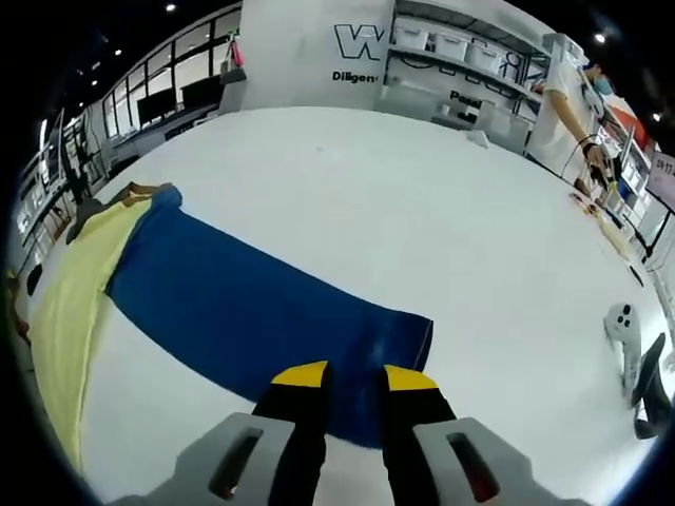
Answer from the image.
**Question:** Say the depth of the white tabletop at (421,212).
**Answer:** 240 millimeters

**Question:** What's the camera's distance to the blue sleeve at (253,306)?
**Answer:** 143 millimeters

**Question:** Distance of the spot at pixel (463,263) relative to the blue sleeve at (253,306)?
**Answer:** 183 millimeters

**Question:** Which of the spot at pixel (190,130) and the spot at pixel (190,416) is at the front, depth-wise?
**Answer:** the spot at pixel (190,416)

**Question:** What's the distance between the white tabletop at (421,212) and the spot at pixel (299,154)?
**Answer:** 232 millimeters

**Question:** the spot at pixel (299,154) or the spot at pixel (251,264) nearer to camera
**Answer:** the spot at pixel (251,264)

**Question:** Report the depth value at the spot at pixel (439,287).
**Answer:** 170 millimeters

